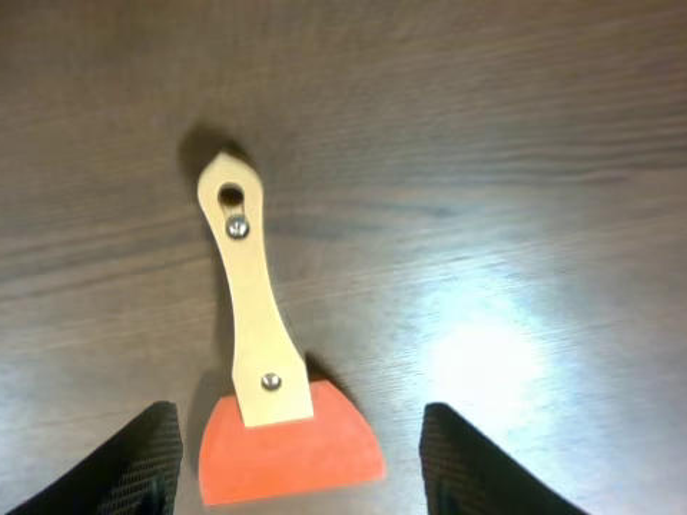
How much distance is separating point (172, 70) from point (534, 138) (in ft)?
0.492

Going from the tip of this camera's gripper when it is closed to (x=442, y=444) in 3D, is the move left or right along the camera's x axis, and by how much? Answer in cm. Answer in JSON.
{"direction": "right", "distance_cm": 2.7}

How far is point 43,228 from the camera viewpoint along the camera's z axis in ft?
0.605

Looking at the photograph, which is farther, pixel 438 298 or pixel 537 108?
pixel 438 298

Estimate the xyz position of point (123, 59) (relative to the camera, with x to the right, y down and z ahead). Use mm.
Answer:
(-83, -75, 166)

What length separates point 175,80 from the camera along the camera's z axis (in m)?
0.172

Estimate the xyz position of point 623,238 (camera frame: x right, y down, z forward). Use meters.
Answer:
(0.130, -0.009, 0.229)

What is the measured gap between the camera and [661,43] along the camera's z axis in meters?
0.196

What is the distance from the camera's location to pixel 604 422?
0.897 feet

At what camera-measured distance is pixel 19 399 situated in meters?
0.213

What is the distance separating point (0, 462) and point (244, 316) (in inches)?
6.42

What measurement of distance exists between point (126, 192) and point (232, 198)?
46mm

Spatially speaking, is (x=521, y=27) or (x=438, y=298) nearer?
(x=521, y=27)

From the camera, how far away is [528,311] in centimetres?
23.7

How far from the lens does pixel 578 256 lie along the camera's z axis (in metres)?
0.229

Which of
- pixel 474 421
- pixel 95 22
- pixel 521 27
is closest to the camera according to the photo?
pixel 95 22

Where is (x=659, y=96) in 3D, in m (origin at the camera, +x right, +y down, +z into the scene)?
(0.130, -0.067, 0.205)

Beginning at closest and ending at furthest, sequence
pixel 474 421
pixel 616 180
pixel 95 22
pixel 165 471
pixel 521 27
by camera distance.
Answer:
pixel 165 471, pixel 95 22, pixel 521 27, pixel 616 180, pixel 474 421

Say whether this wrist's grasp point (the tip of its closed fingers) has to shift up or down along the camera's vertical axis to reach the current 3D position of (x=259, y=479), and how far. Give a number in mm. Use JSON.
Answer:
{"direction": "down", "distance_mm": 81}

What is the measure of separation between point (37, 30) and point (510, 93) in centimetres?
18.3

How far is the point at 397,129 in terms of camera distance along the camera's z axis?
193 millimetres

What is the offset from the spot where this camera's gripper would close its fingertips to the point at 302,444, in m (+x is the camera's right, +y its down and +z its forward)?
(-0.011, 0.059, 0.137)

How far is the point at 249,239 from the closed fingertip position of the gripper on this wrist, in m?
0.102

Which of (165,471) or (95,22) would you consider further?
(95,22)

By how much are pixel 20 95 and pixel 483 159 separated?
18.7 centimetres

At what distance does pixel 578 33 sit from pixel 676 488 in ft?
0.913

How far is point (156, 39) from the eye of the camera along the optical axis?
0.543 ft
